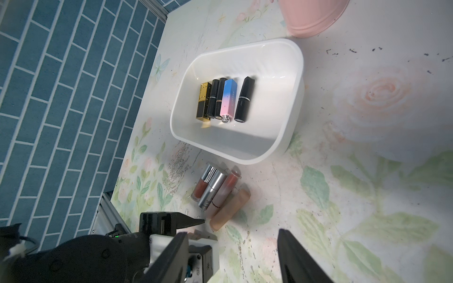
Prompt: In the picture, does the path from the white storage box seen at column 269, row 110 to the pink gloss tube seen at column 226, row 189 go down or up?
Response: down

Prompt: Hey, are your fingertips off to the right of the white storage box seen at column 269, row 110? True or false?
Response: false

Prompt: Direction in the image for moving the white storage box seen at column 269, row 110 to the beige tube seen at column 230, row 208? Answer up or down.
Response: down

